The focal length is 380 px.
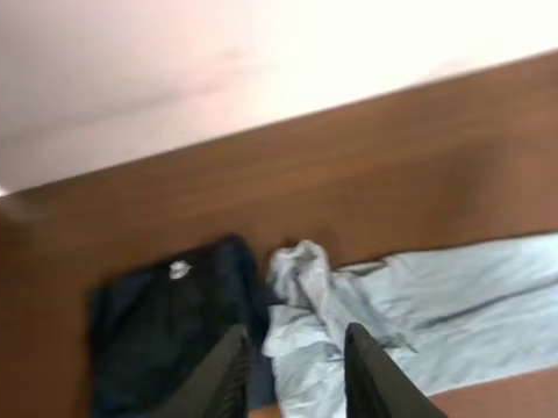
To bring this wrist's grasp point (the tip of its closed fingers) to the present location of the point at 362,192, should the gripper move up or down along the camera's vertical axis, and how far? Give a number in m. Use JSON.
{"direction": "up", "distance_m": 0.061}

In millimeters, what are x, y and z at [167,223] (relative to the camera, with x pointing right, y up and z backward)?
(-187, -25, -651)

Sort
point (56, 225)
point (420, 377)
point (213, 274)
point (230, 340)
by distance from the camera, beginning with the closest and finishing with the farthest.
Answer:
1. point (230, 340)
2. point (420, 377)
3. point (213, 274)
4. point (56, 225)

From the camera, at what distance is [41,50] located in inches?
19.85

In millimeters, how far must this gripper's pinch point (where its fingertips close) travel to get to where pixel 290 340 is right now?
435

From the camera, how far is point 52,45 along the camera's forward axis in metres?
0.50

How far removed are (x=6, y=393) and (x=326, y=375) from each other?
1.563 ft

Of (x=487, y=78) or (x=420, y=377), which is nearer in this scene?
(x=420, y=377)

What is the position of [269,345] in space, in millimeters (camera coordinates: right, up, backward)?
(-13, -181, -501)

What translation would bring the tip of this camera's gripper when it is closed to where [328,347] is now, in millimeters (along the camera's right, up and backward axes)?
(62, -152, -406)

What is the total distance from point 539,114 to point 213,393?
28.71 inches

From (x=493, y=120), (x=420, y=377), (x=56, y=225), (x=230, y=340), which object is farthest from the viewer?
(x=56, y=225)

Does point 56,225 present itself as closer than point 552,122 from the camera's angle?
No

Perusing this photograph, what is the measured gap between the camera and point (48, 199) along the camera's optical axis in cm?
72.3

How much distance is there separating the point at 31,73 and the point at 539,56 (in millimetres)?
826

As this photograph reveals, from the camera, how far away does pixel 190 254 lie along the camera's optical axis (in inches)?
23.63

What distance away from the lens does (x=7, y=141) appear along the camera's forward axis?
24.85 inches

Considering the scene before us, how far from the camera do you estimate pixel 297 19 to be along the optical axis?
1.719 ft

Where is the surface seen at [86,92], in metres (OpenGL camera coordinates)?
(-0.284, 0.173, -0.573)

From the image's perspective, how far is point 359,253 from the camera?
1.853 ft

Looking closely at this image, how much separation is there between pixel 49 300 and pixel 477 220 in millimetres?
689

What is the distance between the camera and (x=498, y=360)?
1.535 ft

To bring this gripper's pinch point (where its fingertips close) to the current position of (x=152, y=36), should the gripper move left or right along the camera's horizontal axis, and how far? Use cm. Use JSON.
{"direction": "left", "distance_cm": 17.3}

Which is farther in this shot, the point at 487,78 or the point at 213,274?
the point at 487,78

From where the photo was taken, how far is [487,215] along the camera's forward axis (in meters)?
0.55

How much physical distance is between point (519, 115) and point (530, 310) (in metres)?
0.33

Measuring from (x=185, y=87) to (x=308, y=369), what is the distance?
1.485 feet
